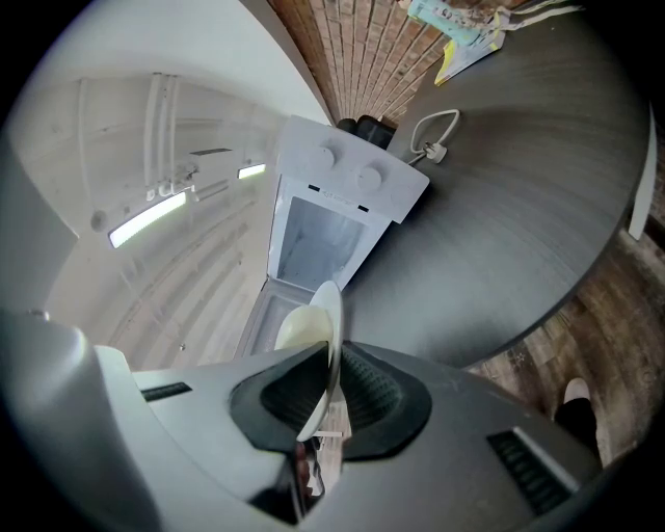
sensor-to-point at (254, 269) distance (mm): 4895
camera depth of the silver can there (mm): not found
viewer distance to the plate (mm): 117
